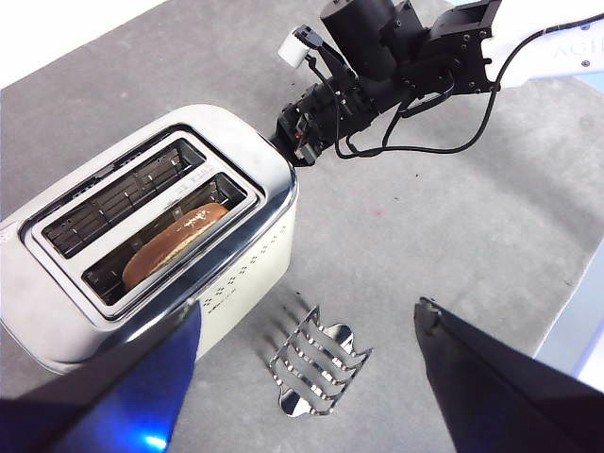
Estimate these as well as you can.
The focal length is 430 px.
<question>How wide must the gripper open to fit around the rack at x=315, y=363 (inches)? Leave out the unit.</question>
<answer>3.4</answer>
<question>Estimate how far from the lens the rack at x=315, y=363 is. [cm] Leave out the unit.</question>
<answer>48.2</answer>
